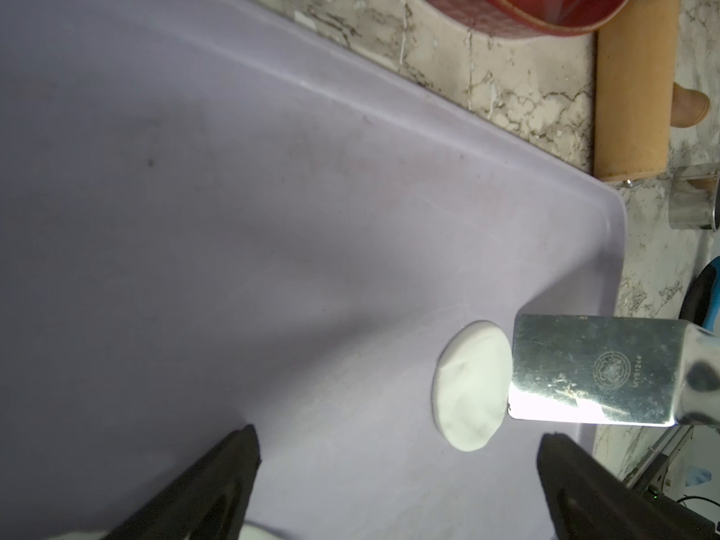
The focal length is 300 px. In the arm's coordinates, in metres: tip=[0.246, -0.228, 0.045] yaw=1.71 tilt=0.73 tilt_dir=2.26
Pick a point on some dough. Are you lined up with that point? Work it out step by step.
Dough: pixel (475, 364)
Spot straight below the gripper: (349, 404)
Offset right in the image ≈ 0.071 m
Offset up in the image ≈ -0.001 m
Image right, in the arm's axes = (cos(yaw), sin(yaw)) = (cos(1.71), sin(1.71)) = (-0.139, 0.990)
Image up, in the arm's axes = (-sin(yaw), cos(yaw)) = (-0.990, -0.139)
Move = offset right · image right + offset up · image up = 0.071 · (-0.139, 0.990) + (-0.001) · (-0.990, -0.139) = (-0.009, 0.070) m
New position = tip + move = (0.246, -0.228) + (-0.009, 0.070) = (0.237, -0.158) m
Distance to move = √((-0.009)² + 0.070²) = 0.071 m
Lined up (within 0.02 m)? 0.071 ≥ 0.02, so no
